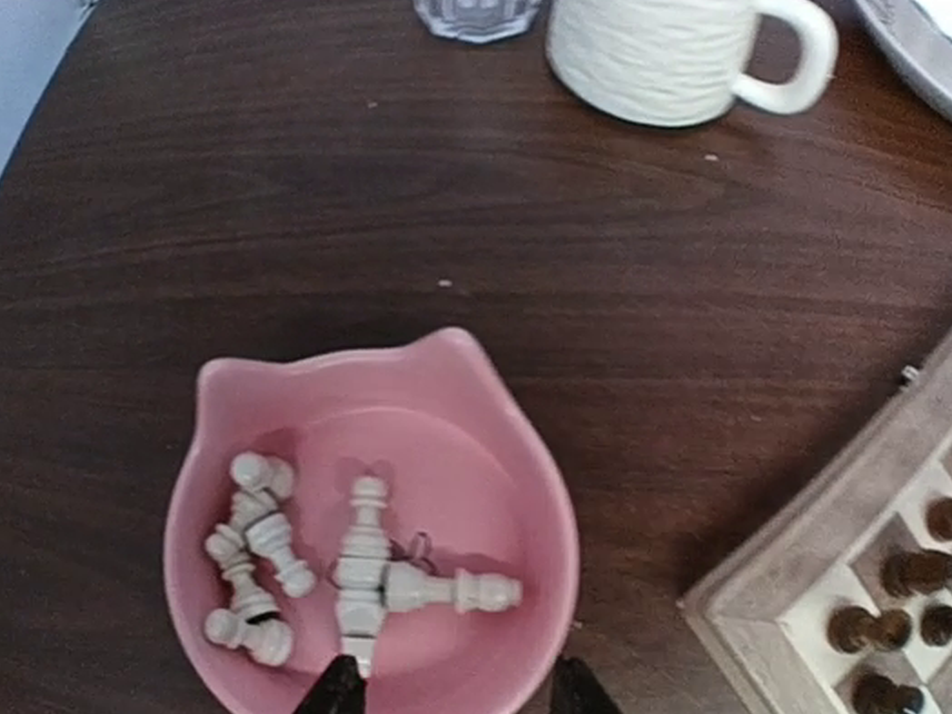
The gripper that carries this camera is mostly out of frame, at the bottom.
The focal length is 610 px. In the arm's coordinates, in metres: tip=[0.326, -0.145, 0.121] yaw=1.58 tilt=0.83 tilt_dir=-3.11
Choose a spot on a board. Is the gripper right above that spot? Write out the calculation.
Board: at (760, 613)
Where the gripper would land: (466, 652)
Gap right in the picture: about 0.096 m
Gap up in the picture: about 0.007 m
Picture right, in the arm's axes = (cos(yaw), sin(yaw)) = (cos(1.58), sin(1.58)) = (-0.009, 1.000)
Picture up, in the arm's axes = (-sin(yaw), cos(yaw)) = (-1.000, -0.009)
Move = gap right * picture right + gap up * picture up = 0.096 * (-0.009, 1.000) + 0.007 * (-1.000, -0.009) = (-0.008, 0.096) m
Target = tip + move = (0.326, -0.145) + (-0.008, 0.096) = (0.318, -0.049) m
Length of the move = sqrt((-0.008)^2 + 0.096^2) = 0.096 m
Lined up (within 0.02 m)? 0.096 >= 0.02, so no
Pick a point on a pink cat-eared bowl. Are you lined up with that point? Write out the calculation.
Pink cat-eared bowl: at (422, 415)
Where the gripper would land: (466, 652)
Gap right in the picture: about -0.015 m
Gap up in the picture: about 0.081 m
Picture right, in the arm's axes = (cos(yaw), sin(yaw)) = (cos(1.58), sin(1.58)) = (-0.009, 1.000)
Picture up, in the arm's axes = (-sin(yaw), cos(yaw)) = (-1.000, -0.009)
Move = gap right * picture right + gap up * picture up = -0.015 * (-0.009, 1.000) + 0.081 * (-1.000, -0.009) = (-0.081, -0.016) m
Target = tip + move = (0.326, -0.145) + (-0.081, -0.016) = (0.245, -0.161) m
Length of the move = sqrt((-0.081)^2 + (-0.016)^2) = 0.083 m
Lined up (within 0.02 m)? 0.083 >= 0.02, so no
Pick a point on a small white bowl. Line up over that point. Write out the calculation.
Small white bowl: at (938, 28)
Where the gripper would land: (466, 652)
Gap right in the picture: about 0.272 m
Gap up in the picture: about 0.284 m
Picture right, in the arm's axes = (cos(yaw), sin(yaw)) = (cos(1.58), sin(1.58)) = (-0.009, 1.000)
Picture up, in the arm's axes = (-sin(yaw), cos(yaw)) = (-1.000, -0.009)
Move = gap right * picture right + gap up * picture up = 0.272 * (-0.009, 1.000) + 0.284 * (-1.000, -0.009) = (-0.286, 0.269) m
Target = tip + move = (0.326, -0.145) + (-0.286, 0.269) = (0.040, 0.124) m
Length of the move = sqrt((-0.286)^2 + 0.269^2) = 0.393 m
Already lined up (within 0.02 m)? 0.393 >= 0.02, so no
